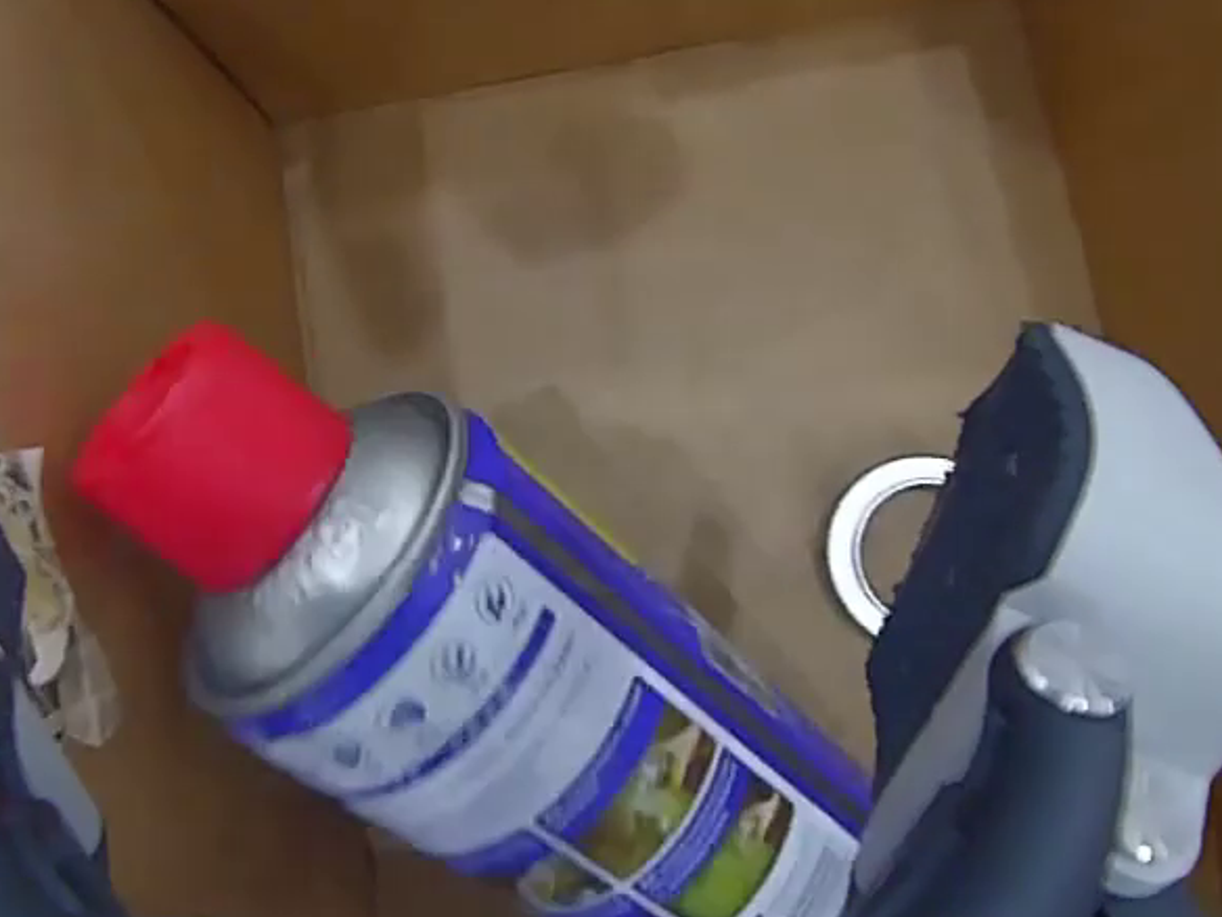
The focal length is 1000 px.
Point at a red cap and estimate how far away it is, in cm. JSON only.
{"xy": [212, 428], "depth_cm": 13.8}
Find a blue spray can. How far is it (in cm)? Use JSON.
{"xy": [505, 671], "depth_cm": 13.7}
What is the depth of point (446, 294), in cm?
28.0
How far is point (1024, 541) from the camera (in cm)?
8.3
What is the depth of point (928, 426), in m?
0.259
